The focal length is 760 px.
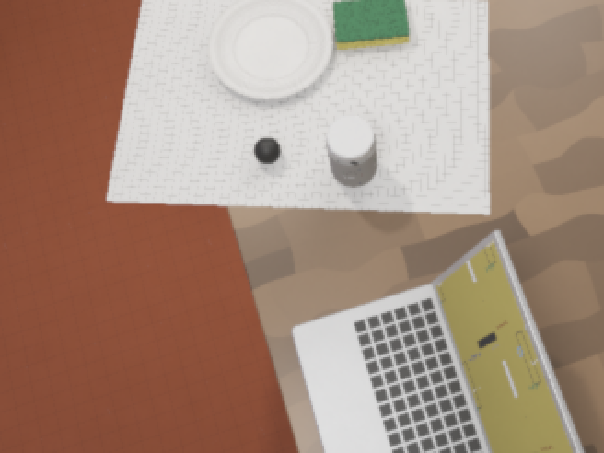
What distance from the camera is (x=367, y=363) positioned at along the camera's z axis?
1.006 meters

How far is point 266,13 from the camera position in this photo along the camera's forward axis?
1195mm

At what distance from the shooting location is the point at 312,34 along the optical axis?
117.2 cm

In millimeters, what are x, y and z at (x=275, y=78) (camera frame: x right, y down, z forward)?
(-39, -227, 1161)

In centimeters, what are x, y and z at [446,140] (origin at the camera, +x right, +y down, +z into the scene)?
(21.5, -12.7, 110.2)

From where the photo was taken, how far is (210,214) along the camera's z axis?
213.1cm

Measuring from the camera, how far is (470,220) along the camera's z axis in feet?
3.482

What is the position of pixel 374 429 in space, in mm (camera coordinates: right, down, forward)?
(95, 261, 980)

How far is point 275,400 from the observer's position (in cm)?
195.7

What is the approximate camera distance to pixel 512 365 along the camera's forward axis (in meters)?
0.871

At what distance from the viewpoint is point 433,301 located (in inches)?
40.18

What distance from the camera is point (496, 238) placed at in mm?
863
